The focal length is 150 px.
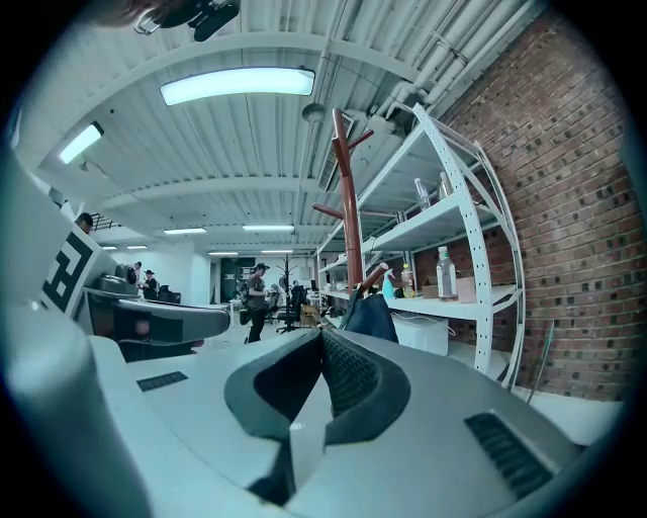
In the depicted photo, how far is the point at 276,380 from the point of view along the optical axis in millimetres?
69

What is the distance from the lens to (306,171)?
2.201m

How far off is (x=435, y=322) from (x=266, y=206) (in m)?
3.443

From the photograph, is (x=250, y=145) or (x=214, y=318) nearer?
(x=214, y=318)

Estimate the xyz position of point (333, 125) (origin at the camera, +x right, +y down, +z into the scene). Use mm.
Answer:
(106, -1470, 1432)

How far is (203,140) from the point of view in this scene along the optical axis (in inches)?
51.61

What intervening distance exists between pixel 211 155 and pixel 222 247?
394.6cm

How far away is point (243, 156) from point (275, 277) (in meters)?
4.627

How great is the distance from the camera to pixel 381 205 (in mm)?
1371

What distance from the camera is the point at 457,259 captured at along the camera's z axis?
0.976 metres

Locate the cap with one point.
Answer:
(371, 317)

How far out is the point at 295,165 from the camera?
205.7 cm

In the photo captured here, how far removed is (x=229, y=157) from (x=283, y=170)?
0.804 m

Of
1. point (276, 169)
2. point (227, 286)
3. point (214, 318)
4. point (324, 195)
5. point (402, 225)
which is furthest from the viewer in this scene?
point (227, 286)

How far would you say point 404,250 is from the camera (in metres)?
1.411

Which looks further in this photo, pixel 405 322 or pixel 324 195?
pixel 324 195

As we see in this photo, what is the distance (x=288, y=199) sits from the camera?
2981mm

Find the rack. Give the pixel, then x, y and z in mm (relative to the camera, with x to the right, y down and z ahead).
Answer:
(352, 223), at (64, -72, 335)

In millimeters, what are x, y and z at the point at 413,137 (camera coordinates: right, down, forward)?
(461, -603, 597)
